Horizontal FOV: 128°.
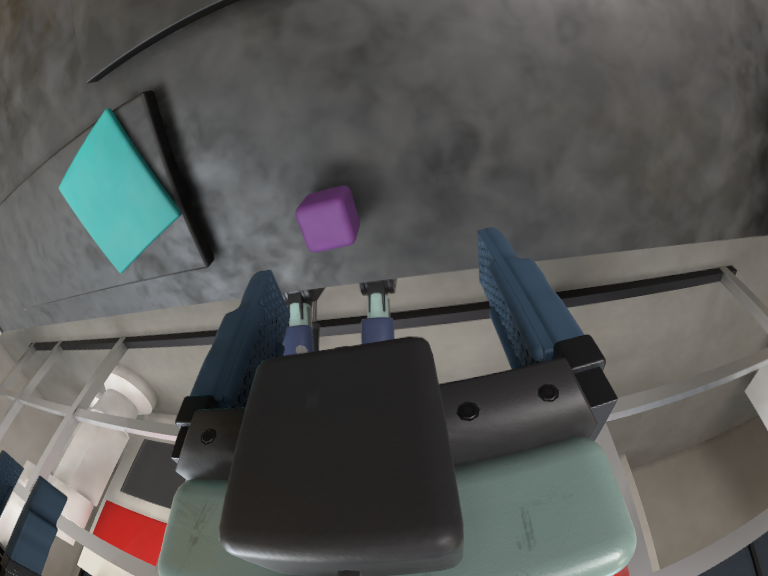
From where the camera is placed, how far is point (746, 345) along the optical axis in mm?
1432

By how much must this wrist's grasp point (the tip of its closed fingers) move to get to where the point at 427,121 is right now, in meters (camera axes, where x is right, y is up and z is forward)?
(0.036, 0.119, 0.079)

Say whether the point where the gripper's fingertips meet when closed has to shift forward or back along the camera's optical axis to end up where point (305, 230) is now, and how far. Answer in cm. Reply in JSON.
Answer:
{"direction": "forward", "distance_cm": 9.3}

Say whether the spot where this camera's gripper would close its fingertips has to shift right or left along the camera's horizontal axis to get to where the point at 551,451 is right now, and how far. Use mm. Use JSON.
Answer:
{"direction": "right", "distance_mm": 34}

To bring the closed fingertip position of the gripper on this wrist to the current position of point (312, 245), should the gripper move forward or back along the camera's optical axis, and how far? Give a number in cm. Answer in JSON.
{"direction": "forward", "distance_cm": 10.0}

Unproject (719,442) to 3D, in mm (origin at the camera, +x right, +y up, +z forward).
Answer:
(3572, -1645, 2112)

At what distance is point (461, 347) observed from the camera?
1472 millimetres

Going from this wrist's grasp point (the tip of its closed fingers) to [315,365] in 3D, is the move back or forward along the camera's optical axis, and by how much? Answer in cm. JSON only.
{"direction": "back", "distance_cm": 10.4}

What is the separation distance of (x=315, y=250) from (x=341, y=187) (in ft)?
0.177

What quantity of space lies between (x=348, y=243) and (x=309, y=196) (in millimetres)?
52

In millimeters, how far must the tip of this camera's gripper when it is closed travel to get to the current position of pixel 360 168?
137

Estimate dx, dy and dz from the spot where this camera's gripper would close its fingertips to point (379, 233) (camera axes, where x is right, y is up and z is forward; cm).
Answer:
(-0.1, 4.1, 13.6)

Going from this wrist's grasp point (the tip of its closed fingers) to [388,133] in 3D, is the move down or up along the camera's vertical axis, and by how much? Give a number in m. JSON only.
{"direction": "up", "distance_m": 0.112}

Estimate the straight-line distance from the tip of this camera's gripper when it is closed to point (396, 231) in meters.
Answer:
0.141

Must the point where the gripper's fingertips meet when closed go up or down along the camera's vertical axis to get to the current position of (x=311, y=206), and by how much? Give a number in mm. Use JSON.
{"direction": "up", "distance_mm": 53}

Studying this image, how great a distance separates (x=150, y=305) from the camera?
0.360 m

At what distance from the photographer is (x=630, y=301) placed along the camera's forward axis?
1.283 meters

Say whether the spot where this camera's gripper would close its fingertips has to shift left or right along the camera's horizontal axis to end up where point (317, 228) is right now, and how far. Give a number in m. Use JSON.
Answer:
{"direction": "left", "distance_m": 0.046}

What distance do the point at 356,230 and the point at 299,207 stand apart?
0.158 feet

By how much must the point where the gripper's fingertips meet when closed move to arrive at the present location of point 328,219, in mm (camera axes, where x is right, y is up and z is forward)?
(-37, 44, 87)
